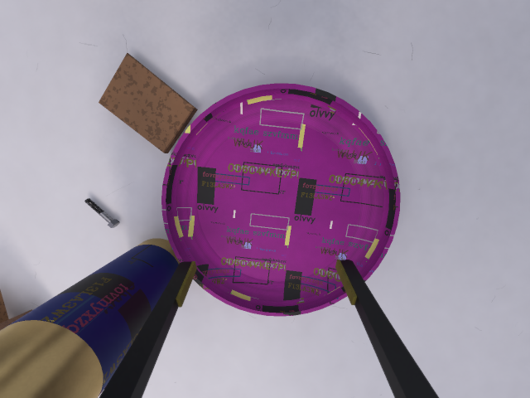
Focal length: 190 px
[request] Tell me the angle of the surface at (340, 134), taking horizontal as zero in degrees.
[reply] 25
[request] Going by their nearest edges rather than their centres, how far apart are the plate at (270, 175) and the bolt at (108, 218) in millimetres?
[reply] 57
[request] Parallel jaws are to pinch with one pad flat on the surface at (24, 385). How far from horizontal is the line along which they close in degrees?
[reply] 25
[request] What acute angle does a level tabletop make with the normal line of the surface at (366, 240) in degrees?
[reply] 60
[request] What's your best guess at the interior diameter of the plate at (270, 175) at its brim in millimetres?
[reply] 190
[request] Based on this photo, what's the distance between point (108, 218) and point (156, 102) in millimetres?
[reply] 117
